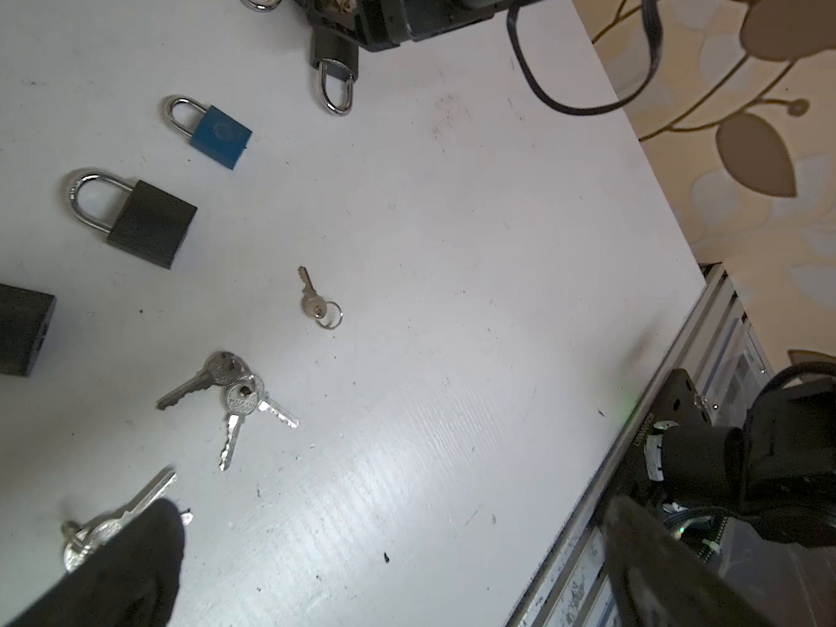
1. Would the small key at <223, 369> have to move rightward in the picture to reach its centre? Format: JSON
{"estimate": "yes"}
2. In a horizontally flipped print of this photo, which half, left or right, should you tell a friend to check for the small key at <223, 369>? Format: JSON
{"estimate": "right"}
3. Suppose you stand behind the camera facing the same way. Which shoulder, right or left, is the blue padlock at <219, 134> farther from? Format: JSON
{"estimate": "right"}
